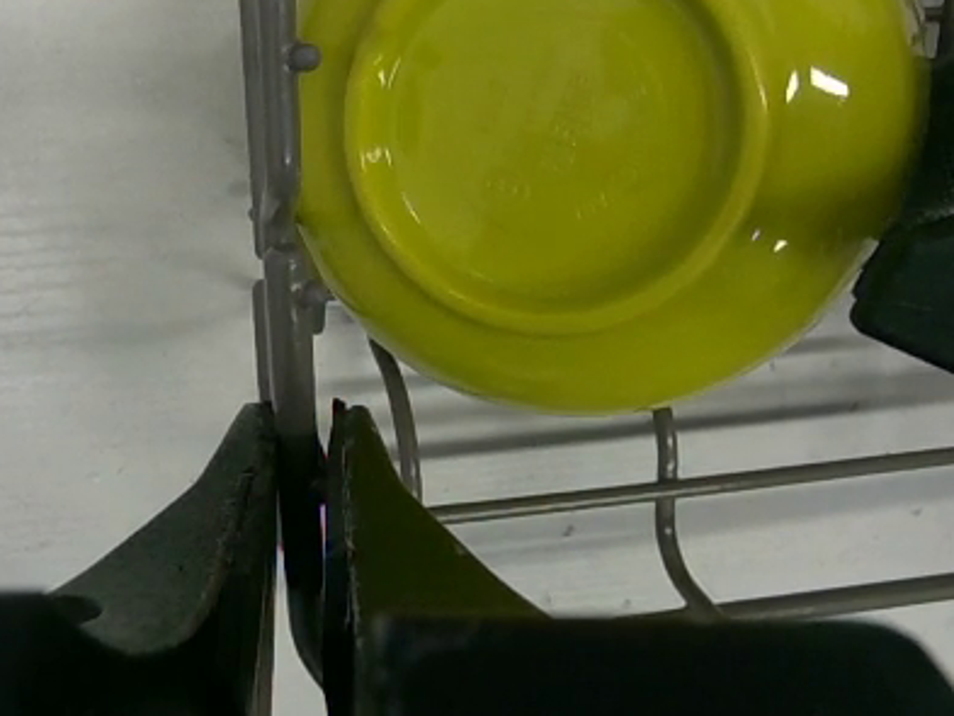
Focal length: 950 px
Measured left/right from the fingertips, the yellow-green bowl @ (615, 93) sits 2 inches to the right.
